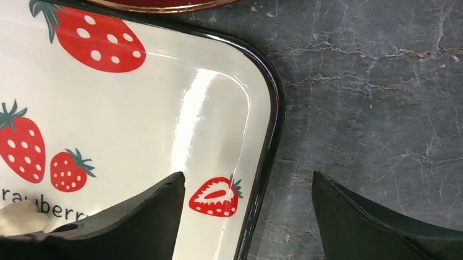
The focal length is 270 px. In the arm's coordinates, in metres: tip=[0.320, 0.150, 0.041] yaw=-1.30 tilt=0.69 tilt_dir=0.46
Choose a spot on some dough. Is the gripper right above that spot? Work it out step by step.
Dough: at (19, 220)
Going straight down, the gripper lands at: (254, 166)
Gap right in the image ≈ -0.182 m
Gap up in the image ≈ -0.050 m
Image right, in the arm's axes = (cos(yaw), sin(yaw)) = (cos(-1.30), sin(-1.30)) = (0.267, -0.964)
Image up, in the arm's axes = (-sin(yaw), cos(yaw)) = (0.964, 0.267)
Move = gap right * image right + gap up * image up = -0.182 * (0.267, -0.964) + (-0.050) * (0.964, 0.267) = (-0.097, 0.162) m
Goal = tip + move = (0.320, 0.150) + (-0.097, 0.162) = (0.223, 0.312) m
Distance to move = sqrt((-0.097)^2 + 0.162^2) = 0.189 m
Lined up (within 0.02 m)? 0.189 >= 0.02, so no
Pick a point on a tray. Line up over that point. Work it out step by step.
Tray: at (143, 99)
Going straight down, the gripper lands at: (254, 166)
Gap right in the image ≈ -0.079 m
Gap up in the image ≈ 0.042 m
Image right, in the arm's axes = (cos(yaw), sin(yaw)) = (cos(-1.30), sin(-1.30)) = (0.267, -0.964)
Image up, in the arm's axes = (-sin(yaw), cos(yaw)) = (0.964, 0.267)
Move = gap right * image right + gap up * image up = -0.079 * (0.267, -0.964) + 0.042 * (0.964, 0.267) = (0.019, 0.087) m
Goal = tip + move = (0.320, 0.150) + (0.019, 0.087) = (0.339, 0.237) m
Distance to move = sqrt(0.019^2 + 0.087^2) = 0.089 m
Lined up to begin with (within 0.02 m)? 0.089 >= 0.02, so no
